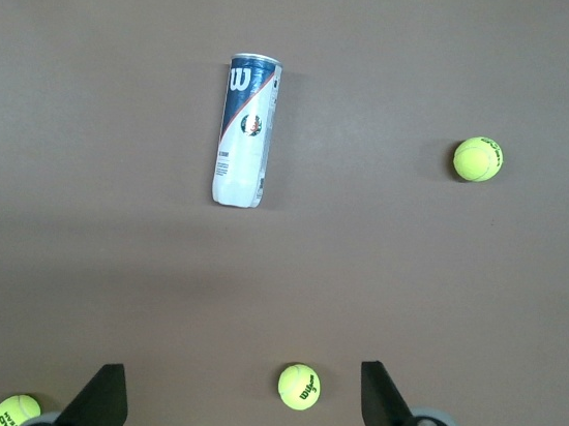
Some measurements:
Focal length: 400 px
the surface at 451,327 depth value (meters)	0.68
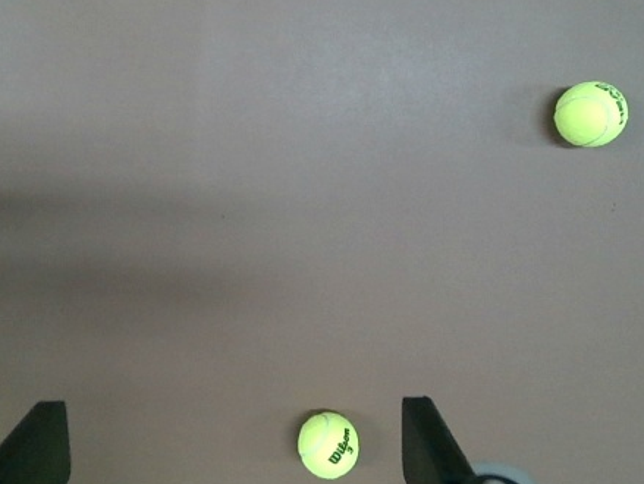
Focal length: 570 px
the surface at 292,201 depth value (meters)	0.63
